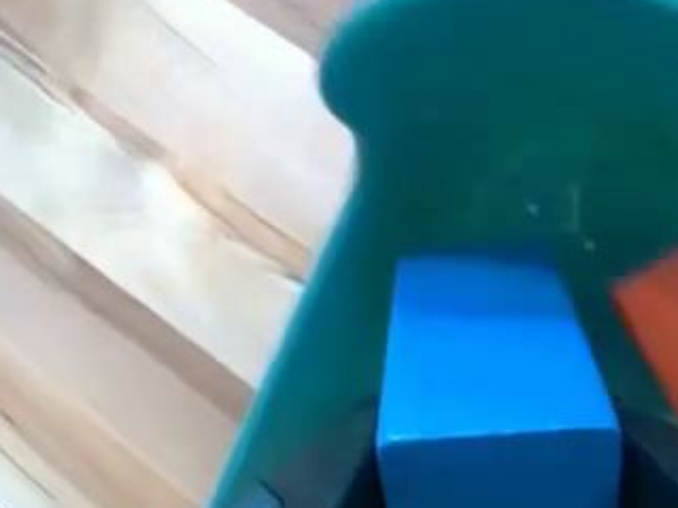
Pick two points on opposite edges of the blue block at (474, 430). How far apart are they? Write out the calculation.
Actual size ≈ 2.8 cm
Edge pixels: (379, 430), (617, 430)
Size in the image = 617 - 379 = 238 px
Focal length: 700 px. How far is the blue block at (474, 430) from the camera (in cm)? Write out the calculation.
Distance from the camera = focal length * actual size / size in the image = 700 * 2.8 / 238 = 8.2 cm
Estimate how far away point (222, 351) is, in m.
0.203
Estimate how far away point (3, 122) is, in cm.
21.1
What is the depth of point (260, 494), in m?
0.072
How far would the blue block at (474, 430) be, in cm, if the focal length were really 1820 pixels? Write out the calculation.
Distance from the camera = focal length * actual size / size in the image = 1820 * 2.8 / 238 = 21.4 cm
